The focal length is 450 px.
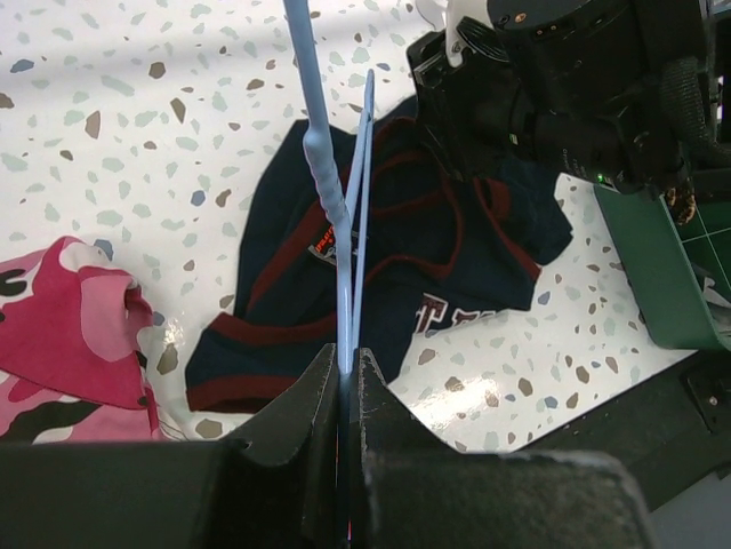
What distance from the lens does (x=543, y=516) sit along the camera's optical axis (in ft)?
0.100

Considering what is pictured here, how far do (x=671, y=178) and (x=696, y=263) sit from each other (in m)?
0.317

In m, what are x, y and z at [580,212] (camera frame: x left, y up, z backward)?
(-0.242, 0.077, -0.515)

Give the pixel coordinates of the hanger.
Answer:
[331,196]

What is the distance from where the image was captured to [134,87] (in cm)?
41.3

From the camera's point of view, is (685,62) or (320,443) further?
(685,62)

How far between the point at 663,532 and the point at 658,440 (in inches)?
3.42

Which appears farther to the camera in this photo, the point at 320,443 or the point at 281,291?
the point at 281,291

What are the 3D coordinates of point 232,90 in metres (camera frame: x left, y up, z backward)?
(0.139, 0.185, -0.438)

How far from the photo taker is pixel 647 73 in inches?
6.82

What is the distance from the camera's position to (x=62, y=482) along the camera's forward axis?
31 millimetres

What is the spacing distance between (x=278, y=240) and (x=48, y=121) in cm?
22.9

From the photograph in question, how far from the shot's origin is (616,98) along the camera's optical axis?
180 mm

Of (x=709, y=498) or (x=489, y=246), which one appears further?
(x=709, y=498)

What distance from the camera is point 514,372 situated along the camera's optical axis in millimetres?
448

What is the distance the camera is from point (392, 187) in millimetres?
406

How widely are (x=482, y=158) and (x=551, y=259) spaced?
205 millimetres

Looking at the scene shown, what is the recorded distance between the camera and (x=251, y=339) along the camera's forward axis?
1.132 feet
